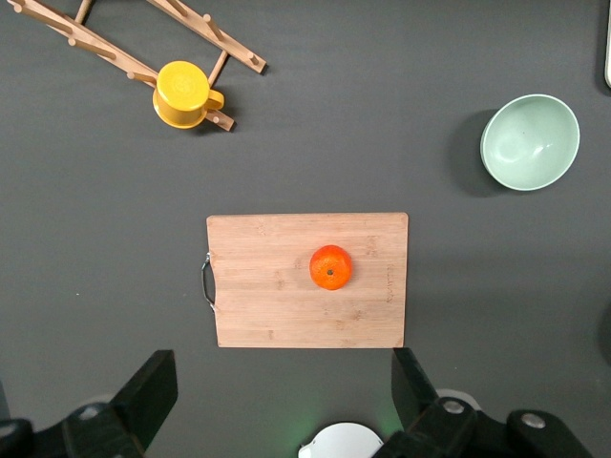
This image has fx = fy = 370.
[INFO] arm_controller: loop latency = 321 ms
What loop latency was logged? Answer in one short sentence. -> The logged loop latency was 321 ms.
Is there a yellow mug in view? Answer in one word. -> Yes
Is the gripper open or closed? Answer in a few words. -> It is open.
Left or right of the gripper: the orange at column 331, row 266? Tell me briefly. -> Right, as far as I can tell.
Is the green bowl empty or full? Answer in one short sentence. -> The green bowl is empty.
